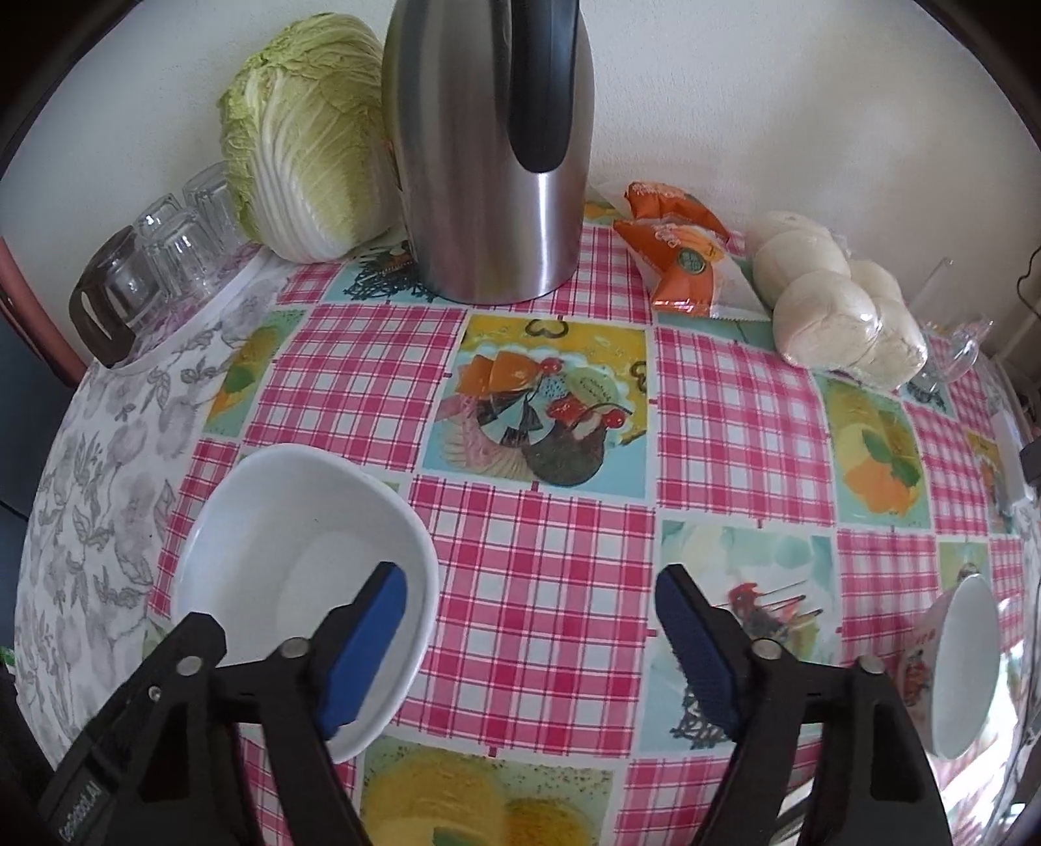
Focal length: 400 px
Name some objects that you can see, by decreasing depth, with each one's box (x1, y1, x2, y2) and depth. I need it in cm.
- orange snack packet: [625, 182, 730, 242], 25.6 cm
- orange snack packet: [614, 220, 769, 320], 22.0 cm
- bag of white buns: [752, 228, 850, 308], 20.9 cm
- bag of white buns: [773, 269, 880, 370], 19.0 cm
- white bowl: [172, 444, 438, 763], 16.8 cm

